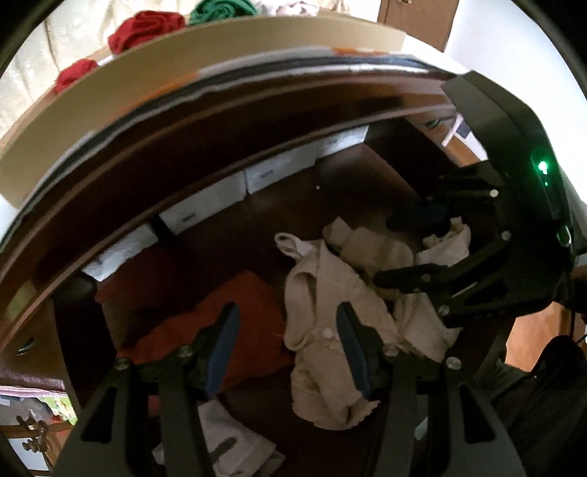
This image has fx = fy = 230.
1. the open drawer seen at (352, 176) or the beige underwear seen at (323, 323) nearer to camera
It's the beige underwear.
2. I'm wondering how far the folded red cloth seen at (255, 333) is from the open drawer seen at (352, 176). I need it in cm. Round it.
~22 centimeters
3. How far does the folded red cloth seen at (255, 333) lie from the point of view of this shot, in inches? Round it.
The camera is 6 inches from the folded red cloth seen at (255, 333).
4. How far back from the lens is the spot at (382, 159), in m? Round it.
About 0.28 meters.
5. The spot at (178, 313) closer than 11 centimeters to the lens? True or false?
false
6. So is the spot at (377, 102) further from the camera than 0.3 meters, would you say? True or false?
false
